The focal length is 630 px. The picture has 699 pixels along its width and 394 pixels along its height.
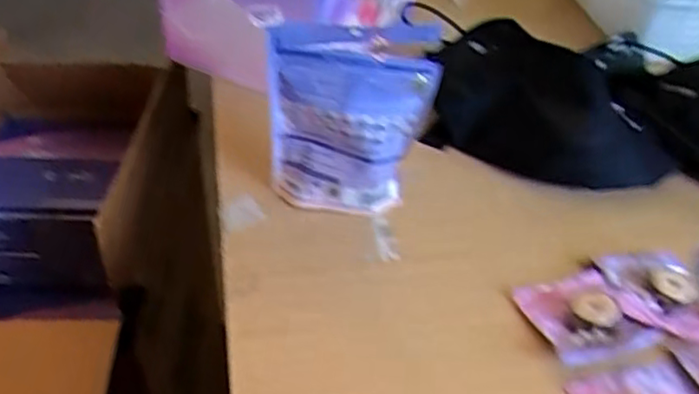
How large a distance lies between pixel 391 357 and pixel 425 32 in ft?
0.87

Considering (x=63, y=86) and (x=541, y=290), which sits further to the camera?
(x=63, y=86)

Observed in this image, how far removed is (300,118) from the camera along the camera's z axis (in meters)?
0.53

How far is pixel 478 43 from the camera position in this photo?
2.118 ft

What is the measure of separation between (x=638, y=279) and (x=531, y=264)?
0.285ft

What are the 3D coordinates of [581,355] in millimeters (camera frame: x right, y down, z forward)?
(162, 110, 437)

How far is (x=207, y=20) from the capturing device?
0.69 m

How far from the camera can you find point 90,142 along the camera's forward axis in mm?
946

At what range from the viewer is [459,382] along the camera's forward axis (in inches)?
16.97

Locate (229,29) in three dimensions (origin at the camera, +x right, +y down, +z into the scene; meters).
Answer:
(-0.130, -0.180, 0.677)

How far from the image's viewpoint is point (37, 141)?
0.97 m

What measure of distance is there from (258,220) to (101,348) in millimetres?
259

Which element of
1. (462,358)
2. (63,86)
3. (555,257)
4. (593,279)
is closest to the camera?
(462,358)

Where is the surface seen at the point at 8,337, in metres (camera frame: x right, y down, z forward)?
(-0.367, 0.150, 0.673)

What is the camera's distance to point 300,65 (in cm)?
50.9

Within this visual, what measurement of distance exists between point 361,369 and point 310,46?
24.1 centimetres

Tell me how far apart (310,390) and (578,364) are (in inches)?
7.32

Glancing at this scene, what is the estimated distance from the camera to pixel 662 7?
66.0 centimetres

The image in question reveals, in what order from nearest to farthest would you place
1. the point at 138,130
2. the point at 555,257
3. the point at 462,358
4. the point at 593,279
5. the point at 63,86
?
the point at 462,358
the point at 593,279
the point at 555,257
the point at 138,130
the point at 63,86

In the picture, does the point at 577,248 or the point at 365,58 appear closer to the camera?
the point at 365,58

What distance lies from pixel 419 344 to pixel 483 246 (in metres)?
0.14

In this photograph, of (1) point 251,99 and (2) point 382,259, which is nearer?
(2) point 382,259

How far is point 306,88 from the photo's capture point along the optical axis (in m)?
0.52
